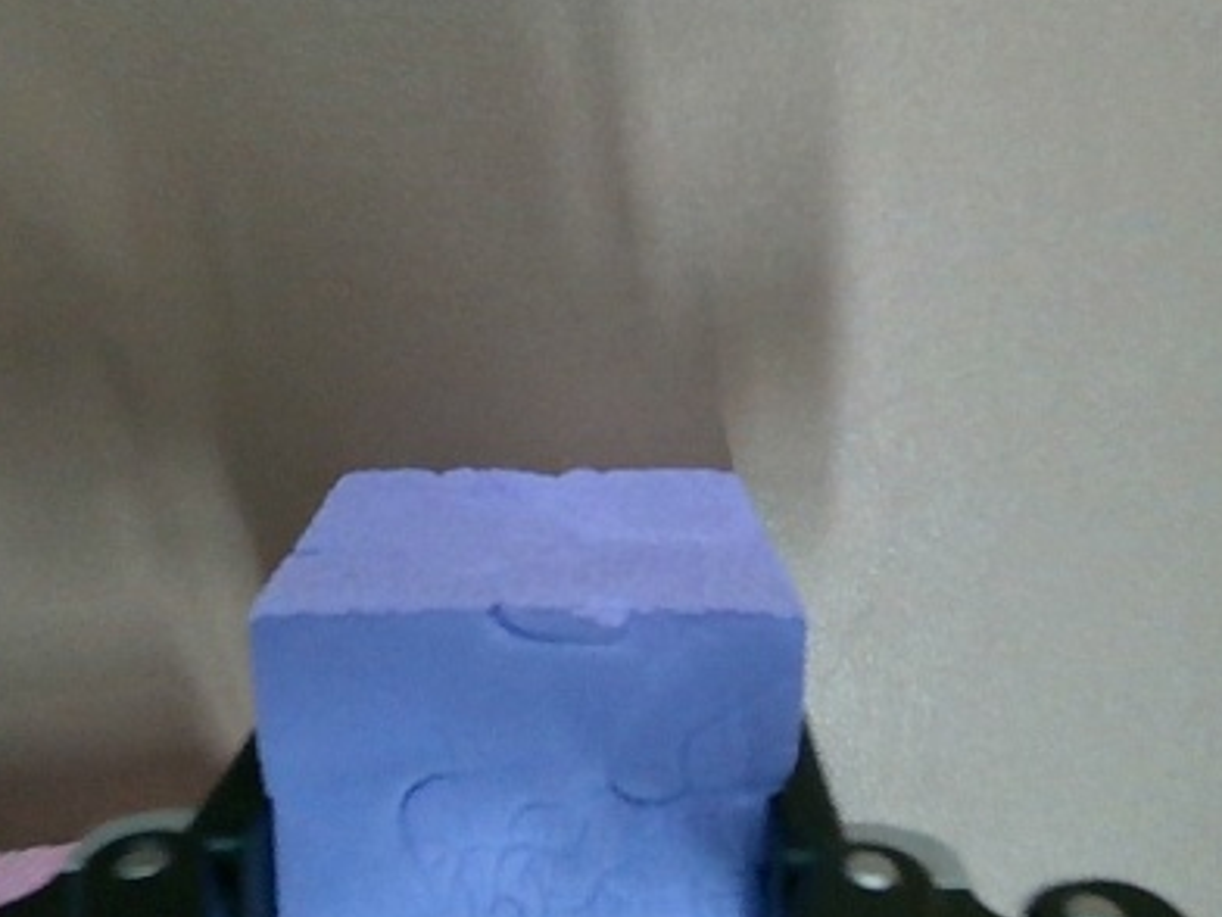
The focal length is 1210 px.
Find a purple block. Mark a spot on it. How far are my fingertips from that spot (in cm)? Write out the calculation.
Where the fingertips would meet: at (538, 798), depth ≈ 16.4 cm
Purple block: at (531, 684), depth ≈ 12.2 cm
Forward = object depth − fingertip depth = 12.2 − 16.4 = -4.2 cm
Right of the fingertips ≈ 0.2 cm
Down from the fingertips ≈ -2.7 cm
Total distance = √(forward² + right² + down²) = √((-4.2)² + 0.2² + (-2.7)²) = 5.0 cm
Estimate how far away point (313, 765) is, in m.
0.123
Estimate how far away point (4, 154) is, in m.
0.165
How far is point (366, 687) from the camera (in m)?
0.122
